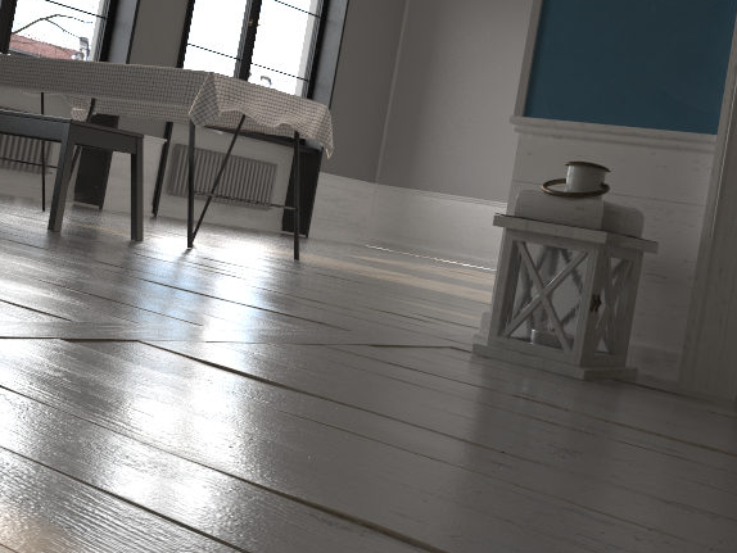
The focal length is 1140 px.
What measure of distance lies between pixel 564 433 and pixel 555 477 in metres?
0.36

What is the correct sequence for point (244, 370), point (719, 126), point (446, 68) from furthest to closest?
point (446, 68)
point (719, 126)
point (244, 370)

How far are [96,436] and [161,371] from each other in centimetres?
48

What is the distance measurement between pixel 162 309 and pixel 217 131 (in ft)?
23.1

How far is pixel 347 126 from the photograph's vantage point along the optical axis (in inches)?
409

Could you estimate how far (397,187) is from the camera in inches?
420

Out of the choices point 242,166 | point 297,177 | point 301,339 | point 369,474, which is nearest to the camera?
point 369,474

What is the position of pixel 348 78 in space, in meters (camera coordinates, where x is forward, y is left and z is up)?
(10.29, 0.18, 1.81)

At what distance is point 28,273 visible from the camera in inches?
107

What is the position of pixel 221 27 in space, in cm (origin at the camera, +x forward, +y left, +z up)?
(5036, 658, 1115)

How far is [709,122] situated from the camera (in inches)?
104

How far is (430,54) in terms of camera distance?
1056cm

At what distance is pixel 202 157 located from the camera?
931cm

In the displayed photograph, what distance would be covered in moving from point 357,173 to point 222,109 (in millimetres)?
5591

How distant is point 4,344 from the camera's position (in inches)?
65.6

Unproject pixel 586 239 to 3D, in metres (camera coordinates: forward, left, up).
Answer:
(2.45, -0.47, 0.08)

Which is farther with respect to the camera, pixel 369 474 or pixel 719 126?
pixel 719 126

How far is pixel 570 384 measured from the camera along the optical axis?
2.34m

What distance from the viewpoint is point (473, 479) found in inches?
50.5

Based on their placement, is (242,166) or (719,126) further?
(242,166)

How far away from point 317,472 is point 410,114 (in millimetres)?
9640

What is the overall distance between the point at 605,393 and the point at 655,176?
689 millimetres

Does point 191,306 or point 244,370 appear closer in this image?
point 244,370
